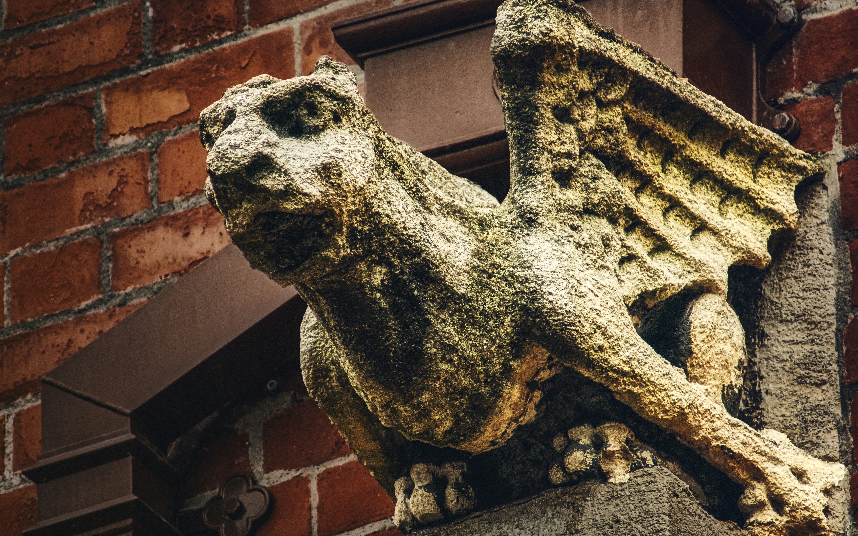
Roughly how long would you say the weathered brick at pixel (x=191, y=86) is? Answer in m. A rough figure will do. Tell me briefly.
Roughly 0.2 m.
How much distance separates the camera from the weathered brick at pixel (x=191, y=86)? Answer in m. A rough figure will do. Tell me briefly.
Looks like 1.8 m.
